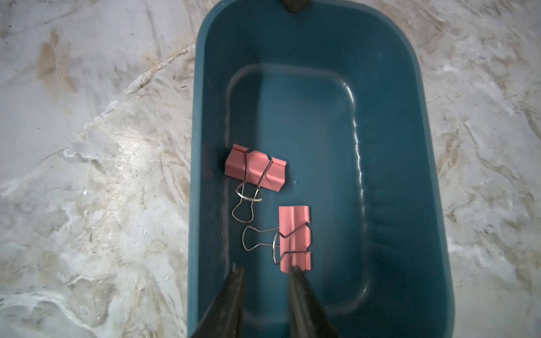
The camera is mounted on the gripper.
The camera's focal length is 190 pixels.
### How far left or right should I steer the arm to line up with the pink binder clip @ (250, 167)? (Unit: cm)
1.4 cm left

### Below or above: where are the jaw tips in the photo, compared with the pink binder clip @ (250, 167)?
below

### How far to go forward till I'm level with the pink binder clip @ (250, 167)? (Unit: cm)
7.9 cm

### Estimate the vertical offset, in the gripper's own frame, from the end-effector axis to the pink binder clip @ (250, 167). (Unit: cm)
1.8 cm up

